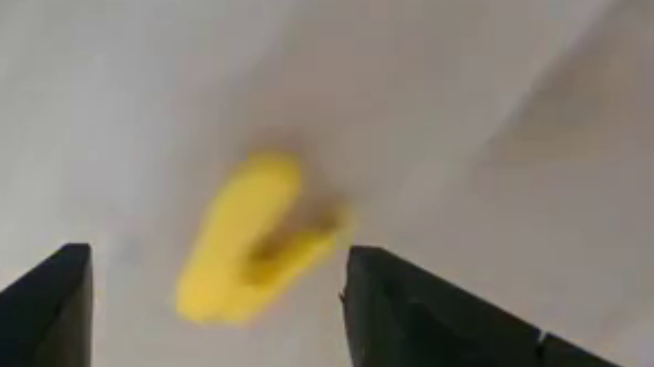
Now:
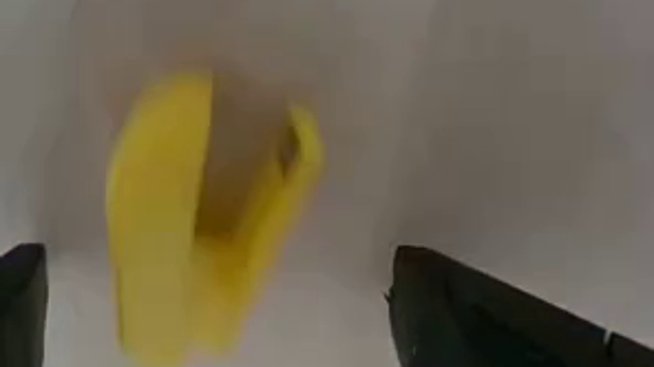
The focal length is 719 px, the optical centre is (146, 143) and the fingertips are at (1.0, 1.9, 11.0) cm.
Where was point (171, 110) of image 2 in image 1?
[254, 189]
